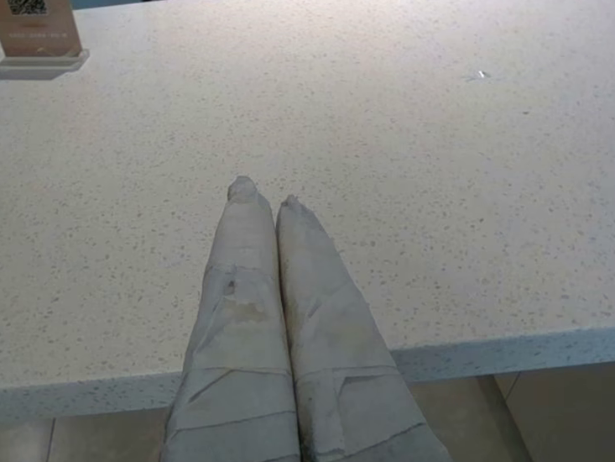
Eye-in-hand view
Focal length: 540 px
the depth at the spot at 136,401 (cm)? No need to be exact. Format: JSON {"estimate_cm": 30}
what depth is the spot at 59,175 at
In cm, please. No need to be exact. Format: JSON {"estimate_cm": 42}
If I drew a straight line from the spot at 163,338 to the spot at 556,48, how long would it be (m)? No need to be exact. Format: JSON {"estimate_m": 0.50}
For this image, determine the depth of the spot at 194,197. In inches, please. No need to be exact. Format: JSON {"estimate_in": 16}
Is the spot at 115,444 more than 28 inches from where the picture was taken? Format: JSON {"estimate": true}
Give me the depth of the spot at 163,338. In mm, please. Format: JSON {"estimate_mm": 305}
